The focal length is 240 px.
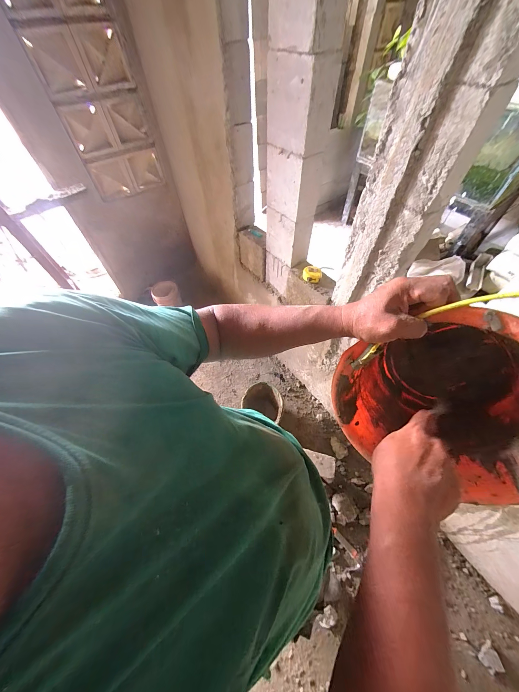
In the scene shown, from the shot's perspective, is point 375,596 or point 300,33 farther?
point 300,33

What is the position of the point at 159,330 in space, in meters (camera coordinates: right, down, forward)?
(-0.114, -0.018, 0.276)

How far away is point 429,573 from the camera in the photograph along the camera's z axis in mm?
207

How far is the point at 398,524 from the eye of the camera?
0.232 m

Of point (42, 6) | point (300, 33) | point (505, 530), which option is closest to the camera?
point (300, 33)

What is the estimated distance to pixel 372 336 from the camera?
0.308 metres

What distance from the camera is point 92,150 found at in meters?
1.321

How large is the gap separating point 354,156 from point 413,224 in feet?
7.401

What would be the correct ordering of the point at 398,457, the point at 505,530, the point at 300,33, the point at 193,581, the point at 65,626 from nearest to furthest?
1. the point at 65,626
2. the point at 193,581
3. the point at 398,457
4. the point at 300,33
5. the point at 505,530

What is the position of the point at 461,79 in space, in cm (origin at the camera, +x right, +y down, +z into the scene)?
(33.4, -44.1, 40.1)

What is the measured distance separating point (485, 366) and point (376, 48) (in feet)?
8.749

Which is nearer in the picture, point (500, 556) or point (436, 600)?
point (436, 600)

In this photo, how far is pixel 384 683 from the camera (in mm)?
172

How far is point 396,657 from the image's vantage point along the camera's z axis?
0.591 ft

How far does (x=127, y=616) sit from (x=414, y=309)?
1.214ft

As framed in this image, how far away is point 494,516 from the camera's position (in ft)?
2.619

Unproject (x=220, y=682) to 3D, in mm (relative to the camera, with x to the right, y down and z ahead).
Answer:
(-25, 219, 157)

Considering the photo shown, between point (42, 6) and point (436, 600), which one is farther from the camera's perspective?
point (42, 6)

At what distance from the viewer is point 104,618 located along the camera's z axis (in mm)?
129

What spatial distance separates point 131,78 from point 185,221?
703mm

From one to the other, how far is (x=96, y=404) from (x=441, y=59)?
0.696 metres

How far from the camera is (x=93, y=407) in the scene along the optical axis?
0.181 metres

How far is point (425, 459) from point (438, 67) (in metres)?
0.616
